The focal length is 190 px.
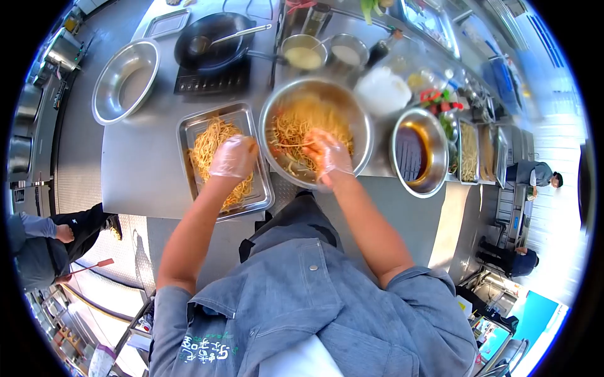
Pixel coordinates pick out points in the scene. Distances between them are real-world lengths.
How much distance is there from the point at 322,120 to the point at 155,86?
2.342 feet

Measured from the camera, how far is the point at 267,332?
17.9 centimetres

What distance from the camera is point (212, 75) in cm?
54.7

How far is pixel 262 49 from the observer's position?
0.65 meters

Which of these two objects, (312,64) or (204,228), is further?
(312,64)

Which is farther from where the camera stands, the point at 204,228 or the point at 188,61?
the point at 188,61

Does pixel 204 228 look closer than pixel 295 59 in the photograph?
Yes

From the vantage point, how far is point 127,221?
1.23 metres

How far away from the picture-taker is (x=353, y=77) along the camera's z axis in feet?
2.24

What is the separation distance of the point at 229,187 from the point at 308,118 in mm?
362

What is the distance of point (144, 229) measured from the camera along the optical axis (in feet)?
4.15

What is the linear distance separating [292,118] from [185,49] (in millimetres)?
504

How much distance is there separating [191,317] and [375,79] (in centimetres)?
73.4

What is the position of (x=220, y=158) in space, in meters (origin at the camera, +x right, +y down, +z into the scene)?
(-0.168, -0.064, 0.387)

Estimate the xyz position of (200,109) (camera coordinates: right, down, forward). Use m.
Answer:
(-0.371, -0.296, 0.610)

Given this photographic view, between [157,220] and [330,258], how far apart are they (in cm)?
154.9

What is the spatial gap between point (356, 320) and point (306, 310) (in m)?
0.07

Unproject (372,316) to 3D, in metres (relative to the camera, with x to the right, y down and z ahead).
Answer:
(0.095, 0.167, 0.200)

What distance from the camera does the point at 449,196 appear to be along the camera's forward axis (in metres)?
1.85

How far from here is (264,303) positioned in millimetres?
246

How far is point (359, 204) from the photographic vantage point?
0.39 metres
